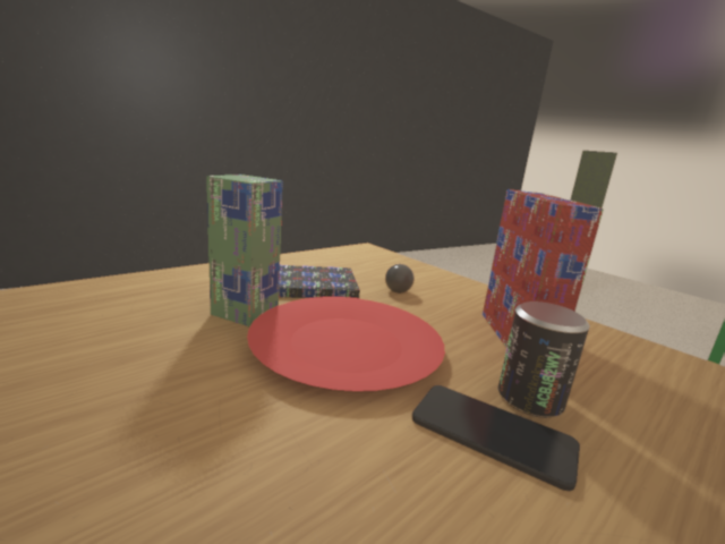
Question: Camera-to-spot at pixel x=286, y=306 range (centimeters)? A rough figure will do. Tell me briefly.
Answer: The depth of the spot at pixel x=286, y=306 is 61 cm.

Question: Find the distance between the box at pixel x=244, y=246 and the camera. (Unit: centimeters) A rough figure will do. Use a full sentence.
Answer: The camera's distance to the box at pixel x=244, y=246 comes out to 53 cm.

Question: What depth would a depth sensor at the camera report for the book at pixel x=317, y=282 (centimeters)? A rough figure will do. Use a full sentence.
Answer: The z-distance from the camera to the book at pixel x=317, y=282 is 72 cm.

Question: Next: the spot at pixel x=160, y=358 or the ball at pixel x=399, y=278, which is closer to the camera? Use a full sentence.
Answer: Of the spot at pixel x=160, y=358 and the ball at pixel x=399, y=278, nearest the camera position is the spot at pixel x=160, y=358.

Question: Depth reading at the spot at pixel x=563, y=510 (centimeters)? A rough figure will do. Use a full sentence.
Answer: The depth at the spot at pixel x=563, y=510 is 32 cm.

